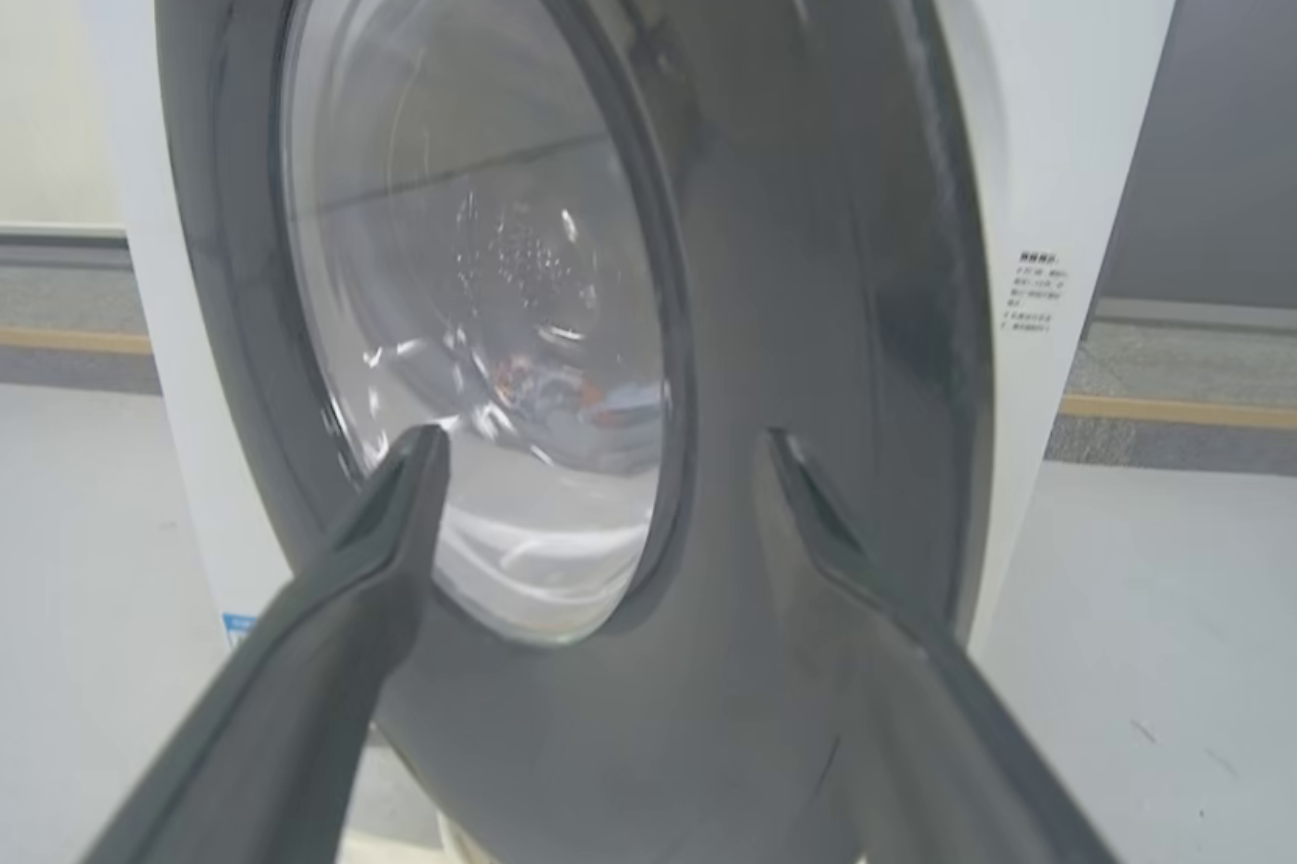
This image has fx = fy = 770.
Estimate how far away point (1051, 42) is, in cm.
38.7
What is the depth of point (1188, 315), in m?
1.348
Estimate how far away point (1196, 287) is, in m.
1.340
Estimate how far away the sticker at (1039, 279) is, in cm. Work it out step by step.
Physical size ≈ 4.7 cm
Edges: (1025, 330), (1048, 251)
Size in the image = √((1048 − 1025)² + (330 − 251)²) = 82 px
Distance = focal length × physical size ÷ size in the image = 770 × 4.7 ÷ 82 = 44.1 cm
